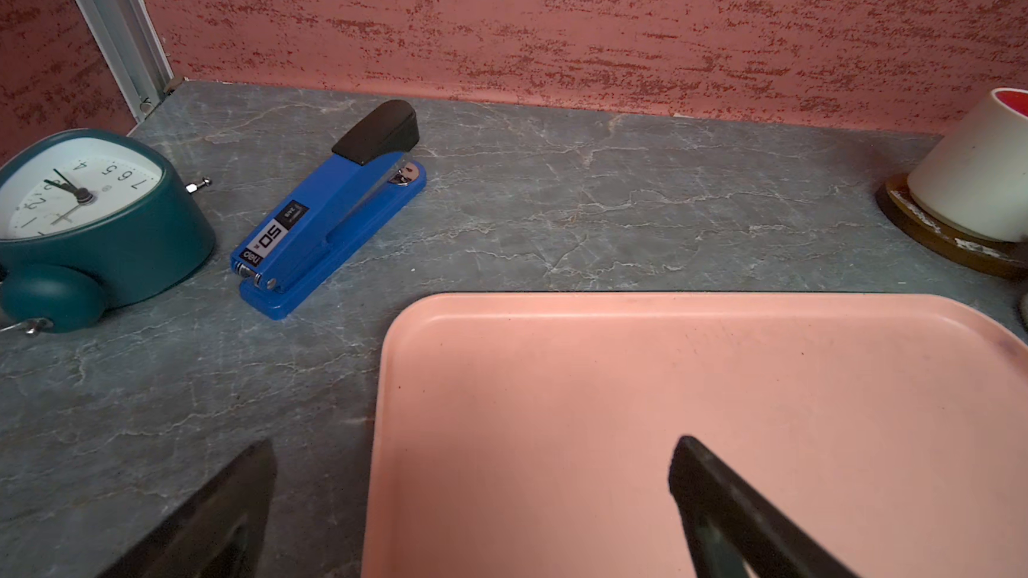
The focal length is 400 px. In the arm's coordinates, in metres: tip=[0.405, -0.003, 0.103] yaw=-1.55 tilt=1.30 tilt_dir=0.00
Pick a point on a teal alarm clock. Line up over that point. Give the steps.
Teal alarm clock: at (74, 224)
Spot straight below the gripper: (449, 558)
Gap right in the image ≈ -0.183 m
Gap up in the image ≈ 0.110 m
Image right, in the arm's axes = (cos(yaw), sin(yaw)) = (cos(-1.55), sin(-1.55)) = (0.021, -1.000)
Image up, in the arm's axes = (-sin(yaw), cos(yaw)) = (1.000, 0.021)
Move = gap right * image right + gap up * image up = -0.183 * (0.021, -1.000) + 0.110 * (1.000, 0.021) = (0.106, 0.185) m
Target = tip + move = (0.405, -0.003) + (0.106, 0.185) = (0.511, 0.182) m
Distance to move = sqrt(0.106^2 + 0.185^2) = 0.213 m
Lined up before the move (within 0.02 m)? 0.213 >= 0.02, so no
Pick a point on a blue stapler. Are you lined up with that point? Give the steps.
Blue stapler: at (332, 224)
Spot straight below the gripper: (449, 558)
Gap right in the image ≈ -0.075 m
Gap up in the image ≈ 0.145 m
Image right, in the arm's axes = (cos(yaw), sin(yaw)) = (cos(-1.55), sin(-1.55)) = (0.021, -1.000)
Image up, in the arm's axes = (-sin(yaw), cos(yaw)) = (1.000, 0.021)
Move = gap right * image right + gap up * image up = -0.075 * (0.021, -1.000) + 0.145 * (1.000, 0.021) = (0.143, 0.078) m
Target = tip + move = (0.405, -0.003) + (0.143, 0.078) = (0.548, 0.075) m
Distance to move = sqrt(0.143^2 + 0.078^2) = 0.163 m
Lined up (within 0.02 m)? 0.163 >= 0.02, so no
